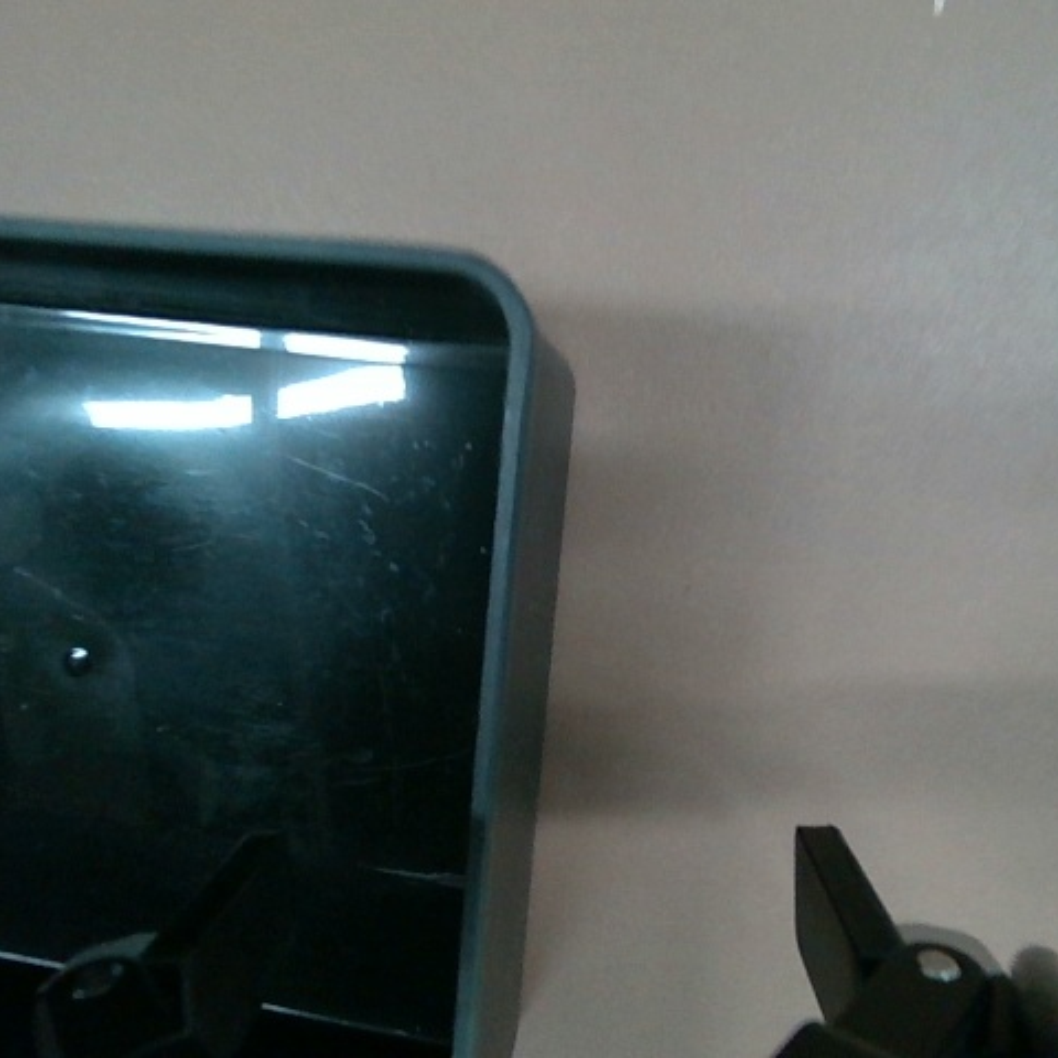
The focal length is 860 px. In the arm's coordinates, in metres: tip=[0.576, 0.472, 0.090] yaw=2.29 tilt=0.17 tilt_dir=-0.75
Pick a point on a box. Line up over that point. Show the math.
Box: pixel (512, 660)
Spot straight below the gripper: (611, 696)
Offset right in the image ≈ -0.009 m
Offset up in the image ≈ 0.032 m
Image right, in the arm's axes = (cos(yaw), sin(yaw)) = (cos(2.29), sin(2.29)) = (-0.659, 0.752)
Image up, in the arm's axes = (-sin(yaw), cos(yaw)) = (-0.752, -0.659)
Move = offset right × image right + offset up × image up = -0.009 × (-0.659, 0.752) + 0.032 × (-0.752, -0.659) = (-0.018, -0.028) m
Goal = tip + move = (0.576, 0.472) + (-0.018, -0.028) = (0.558, 0.444) m
Length of the move = √((-0.018)² + (-0.028)²) = 0.033 m
Lined up to begin with (within 0.02 m)? 0.033 ≥ 0.02, so no
